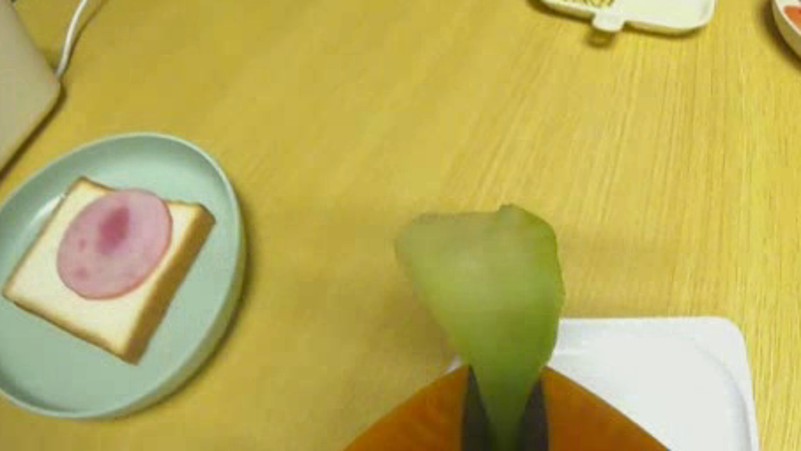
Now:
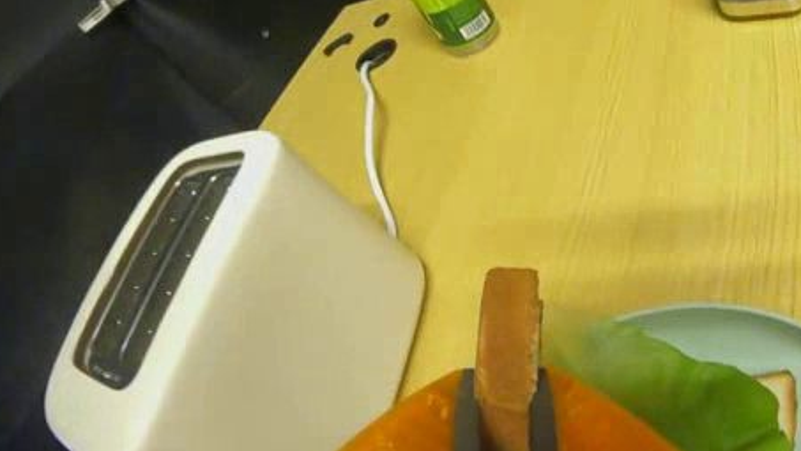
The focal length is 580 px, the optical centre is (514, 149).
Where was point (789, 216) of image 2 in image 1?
[286, 114]
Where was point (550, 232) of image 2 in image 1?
[143, 93]
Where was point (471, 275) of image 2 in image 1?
[82, 110]
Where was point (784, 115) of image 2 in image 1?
[342, 47]
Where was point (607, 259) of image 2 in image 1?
[160, 118]
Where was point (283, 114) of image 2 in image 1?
out of view
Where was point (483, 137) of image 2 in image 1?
[152, 26]
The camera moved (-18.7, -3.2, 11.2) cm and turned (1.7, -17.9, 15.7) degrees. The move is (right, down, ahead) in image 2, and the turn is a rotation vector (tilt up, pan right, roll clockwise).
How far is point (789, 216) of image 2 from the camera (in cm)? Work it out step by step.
Same point in image 1: (286, 114)
Lens distortion: too large to triangulate
Depth by eye ≈ 29.6 cm
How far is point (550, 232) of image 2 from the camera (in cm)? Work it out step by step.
Same point in image 1: (143, 93)
Lens distortion: too large to triangulate
Depth by eye ≈ 36.0 cm
